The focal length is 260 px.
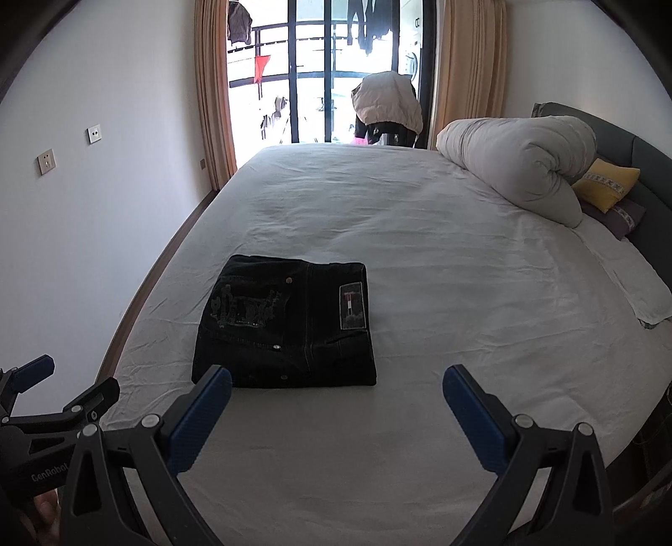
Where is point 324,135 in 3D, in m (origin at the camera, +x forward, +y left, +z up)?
(2.399, 0.126, 1.637)

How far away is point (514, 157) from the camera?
773mm

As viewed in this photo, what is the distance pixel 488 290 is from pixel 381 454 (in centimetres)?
42.7

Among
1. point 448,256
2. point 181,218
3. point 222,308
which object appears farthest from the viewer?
point 181,218

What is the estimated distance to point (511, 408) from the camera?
1.046ft

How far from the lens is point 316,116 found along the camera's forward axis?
7.329ft

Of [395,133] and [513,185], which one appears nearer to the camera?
[513,185]

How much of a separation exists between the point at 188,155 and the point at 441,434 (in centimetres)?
231.0

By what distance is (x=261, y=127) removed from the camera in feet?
7.550

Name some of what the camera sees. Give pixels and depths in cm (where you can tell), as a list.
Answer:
- rolled grey duvet (516,168): 78.2 cm
- yellow pillow (605,185)
- glass balcony door (327,71)

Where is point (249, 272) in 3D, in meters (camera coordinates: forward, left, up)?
(0.446, 0.156, 0.031)

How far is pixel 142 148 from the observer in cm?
104.4

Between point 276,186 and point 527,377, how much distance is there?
0.964 meters

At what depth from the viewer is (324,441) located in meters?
0.290

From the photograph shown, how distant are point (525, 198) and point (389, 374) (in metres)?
0.992

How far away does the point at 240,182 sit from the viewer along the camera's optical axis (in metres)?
0.939

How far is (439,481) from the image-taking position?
243mm

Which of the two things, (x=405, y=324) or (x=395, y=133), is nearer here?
(x=405, y=324)
